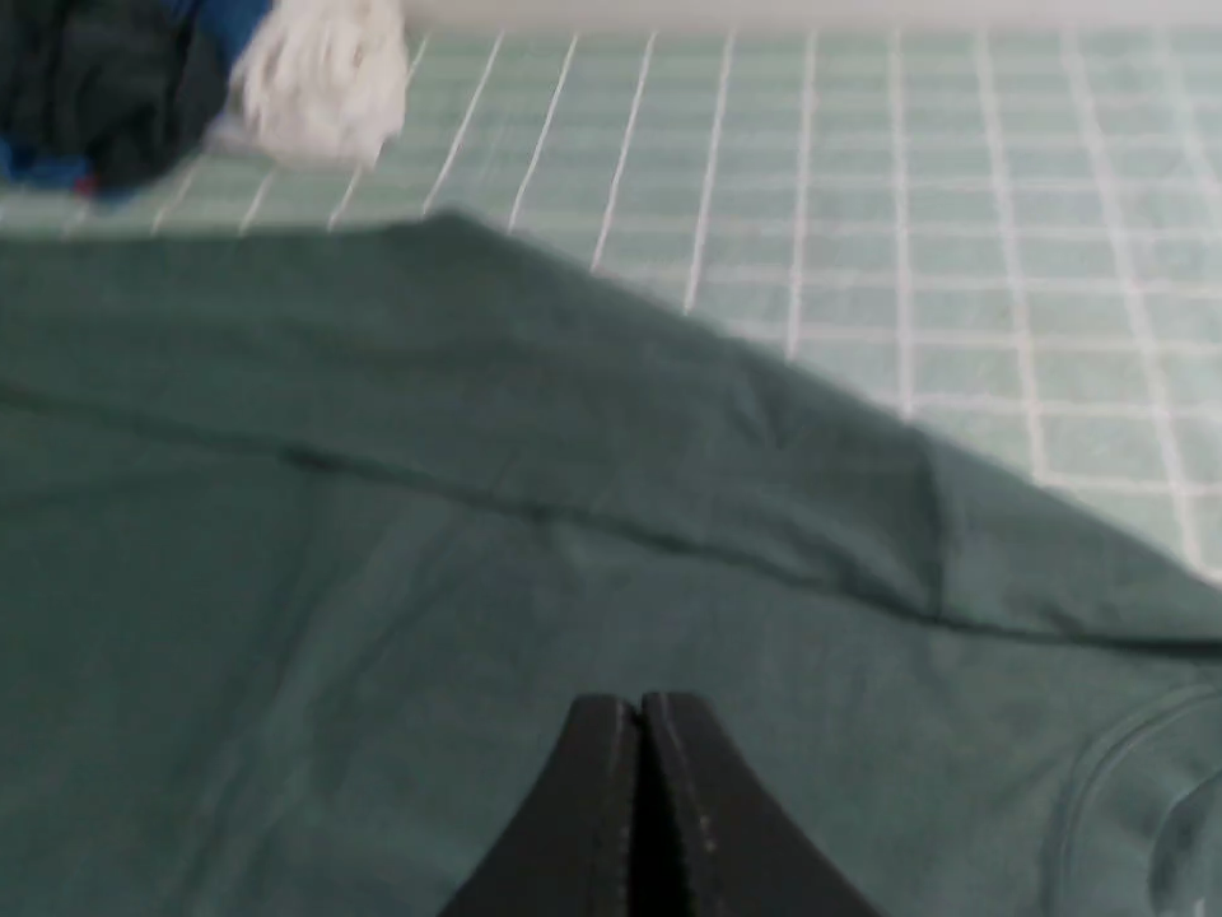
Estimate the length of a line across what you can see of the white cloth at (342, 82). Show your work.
True size: about 9.9 cm
Opposite edges: (231, 82), (406, 82)
Apparent size = 406 - 231 = 175 px
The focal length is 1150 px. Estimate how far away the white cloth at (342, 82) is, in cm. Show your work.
Distance = focal length * true size / apparent size = 1150 * 9.9 / 175 = 65.1 cm
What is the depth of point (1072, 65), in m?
0.629
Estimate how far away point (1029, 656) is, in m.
0.389
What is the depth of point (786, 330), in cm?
50.9
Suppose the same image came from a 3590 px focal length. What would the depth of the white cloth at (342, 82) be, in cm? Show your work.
Distance = focal length * true size / apparent size = 3590 * 9.9 / 175 = 203.1 cm
